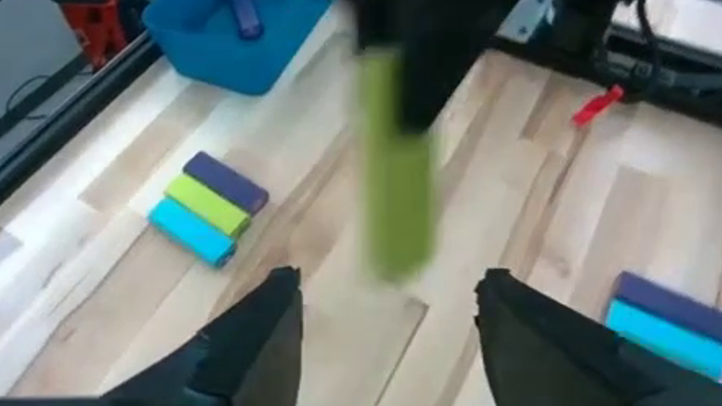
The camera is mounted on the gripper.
Q: Is point column 207, row 82 further away from the camera than point column 449, row 23?
1) Yes
2) No
A: 1)
Q: distance from camera to point column 190, row 383?
1) 3.4 cm
2) 1.9 cm
3) 6.1 cm
A: 3)
Q: Checking: how far is point column 670, row 48 from my camera right now?
1) 51.9 cm
2) 90.9 cm
A: 1)
Q: Is point column 514, row 36 in front of point column 418, row 38, as seen from the camera?
1) Yes
2) No
A: 2)
Q: What is the distance between the camera and point column 419, row 184?
1) 27.9 cm
2) 7.9 cm
3) 14.9 cm
4) 4.2 cm
A: 3)
